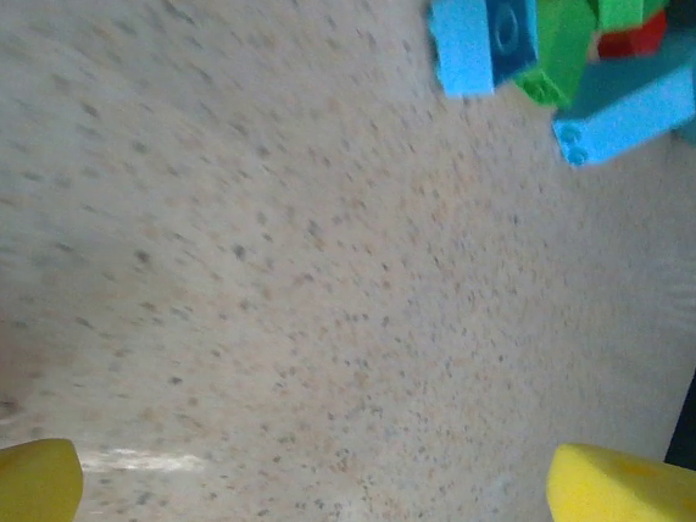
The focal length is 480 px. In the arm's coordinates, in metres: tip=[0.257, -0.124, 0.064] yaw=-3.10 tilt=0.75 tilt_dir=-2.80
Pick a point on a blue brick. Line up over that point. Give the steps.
Blue brick: pixel (485, 37)
Spot straight below the gripper: (185, 376)
Gap right in the picture ≈ 0.097 m
Gap up in the picture ≈ 0.096 m
Picture right, in the arm's axes = (cos(yaw), sin(yaw)) = (cos(-3.10), sin(-3.10)) = (-0.999, -0.042)
Picture up, in the arm's axes = (-sin(yaw), cos(yaw)) = (0.042, -0.999)
Move = gap right × picture right + gap up × picture up = 0.097 × (-0.999, -0.042) + 0.096 × (0.042, -0.999) = (-0.093, -0.100) m
New position = tip + move = (0.257, -0.124) + (-0.093, -0.100) = (0.164, -0.224) m
Distance to move = √((-0.093)² + (-0.100)²) = 0.137 m
Lined up to begin with (within 0.02 m)? 0.137 ≥ 0.02, so no
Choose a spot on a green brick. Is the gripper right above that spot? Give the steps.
Green brick: pixel (567, 21)
Spot straight below the gripper: (185, 376)
Gap right in the picture ≈ 0.167 m
Gap up in the picture ≈ 0.113 m
Picture right, in the arm's axes = (cos(yaw), sin(yaw)) = (cos(-3.10), sin(-3.10)) = (-0.999, -0.042)
Picture up, in the arm's axes = (-sin(yaw), cos(yaw)) = (0.042, -0.999)
Move = gap right × picture right + gap up × picture up = 0.167 × (-0.999, -0.042) + 0.113 × (0.042, -0.999) = (-0.162, -0.120) m
New position = tip + move = (0.257, -0.124) + (-0.162, -0.120) = (0.095, -0.244) m
Distance to move = √((-0.162)² + (-0.120)²) = 0.202 m
Lined up (within 0.02 m)? 0.202 ≥ 0.02, so no
